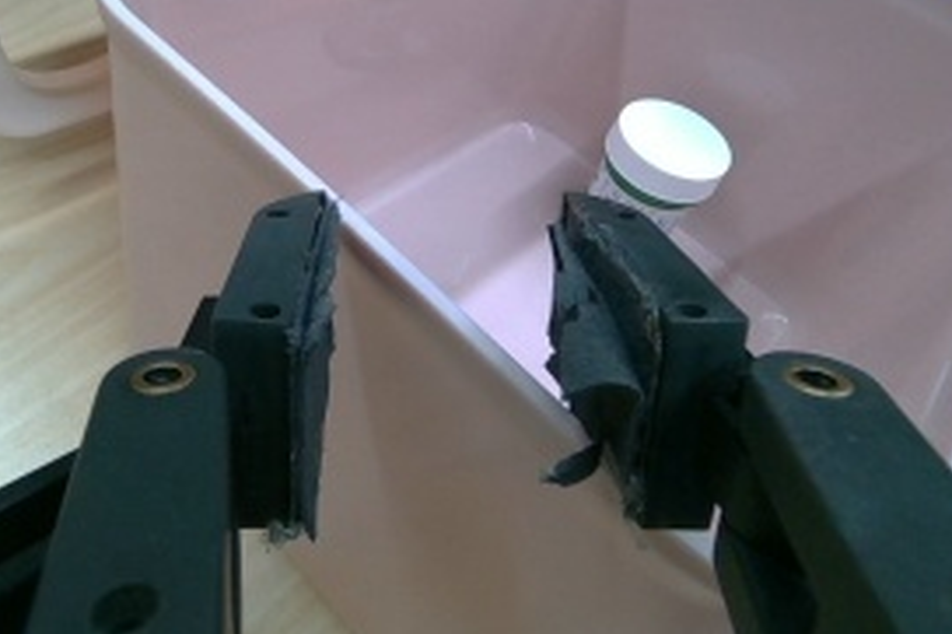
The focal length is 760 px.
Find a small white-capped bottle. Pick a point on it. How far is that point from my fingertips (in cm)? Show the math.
Where the fingertips would meet: at (450, 264), depth ~ 11.2 cm
Small white-capped bottle: at (663, 148), depth ~ 25.4 cm
Ahead = object depth - fingertip depth = 25.4 - 11.2 = 14.2 cm
Right of the fingertips ~ 8.5 cm
Down from the fingertips ~ -3.0 cm
Straight-line distance = sqrt(ahead**2 + right**2 + down**2) = sqrt(14.2**2 + 8.5**2 + (-3.0)**2) = 16.8 cm
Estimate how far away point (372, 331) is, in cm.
10.1
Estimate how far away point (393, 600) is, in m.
0.155
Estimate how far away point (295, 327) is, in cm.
7.4
